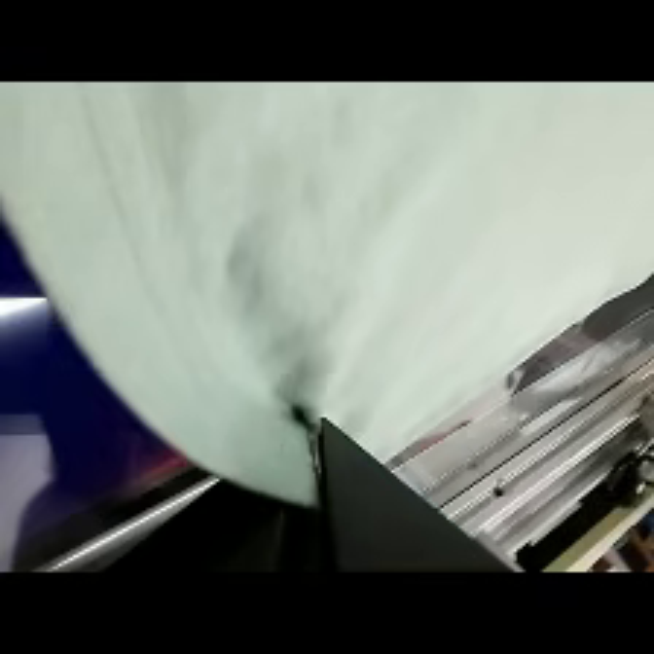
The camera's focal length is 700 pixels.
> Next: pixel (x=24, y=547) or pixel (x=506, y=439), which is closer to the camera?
pixel (x=24, y=547)
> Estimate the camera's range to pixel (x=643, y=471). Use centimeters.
About 61.0 cm.
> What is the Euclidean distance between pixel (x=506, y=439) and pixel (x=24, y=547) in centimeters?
It comes to 25.0 cm.
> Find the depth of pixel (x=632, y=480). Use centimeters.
Depth: 61.9 cm.
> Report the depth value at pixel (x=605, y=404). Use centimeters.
Approximately 39.8 cm.
